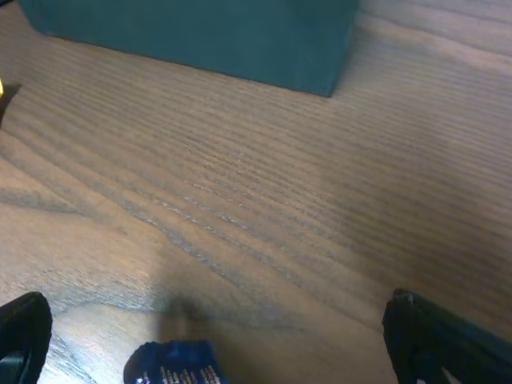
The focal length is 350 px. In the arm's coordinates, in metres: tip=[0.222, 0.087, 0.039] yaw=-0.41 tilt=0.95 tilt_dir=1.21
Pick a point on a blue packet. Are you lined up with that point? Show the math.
Blue packet: pixel (175, 366)
Spot straight below the gripper: (223, 339)
Offset right in the picture ≈ -0.015 m
Offset up in the picture ≈ -0.010 m
Picture right, in the arm's axes = (cos(yaw), sin(yaw)) = (cos(-0.41), sin(-0.41)) = (0.917, -0.399)
Picture up, in the arm's axes = (-sin(yaw), cos(yaw)) = (0.399, 0.917)
Move = offset right * picture right + offset up * picture up = -0.015 * (0.917, -0.399) + (-0.010) * (0.399, 0.917) = (-0.018, -0.003) m
New position = tip + move = (0.222, 0.087) + (-0.018, -0.003) = (0.204, 0.084) m
Length of the move = sqrt((-0.018)^2 + (-0.003)^2) = 0.018 m
Lined up (within 0.02 m)? 0.018 < 0.02, so yes
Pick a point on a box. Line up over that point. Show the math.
Box: pixel (195, 38)
Spot straight below the gripper: (223, 339)
Offset right in the picture ≈ -0.012 m
Offset up in the picture ≈ 0.145 m
Picture right, in the arm's axes = (cos(yaw), sin(yaw)) = (cos(-0.41), sin(-0.41)) = (0.917, -0.399)
Picture up, in the arm's axes = (-sin(yaw), cos(yaw)) = (0.399, 0.917)
Move = offset right * picture right + offset up * picture up = -0.012 * (0.917, -0.399) + 0.145 * (0.399, 0.917) = (0.047, 0.138) m
New position = tip + move = (0.222, 0.087) + (0.047, 0.138) = (0.269, 0.225) m
Length of the move = sqrt(0.047^2 + 0.138^2) = 0.146 m
Lined up before the move (within 0.02 m)? 0.146 >= 0.02, so no
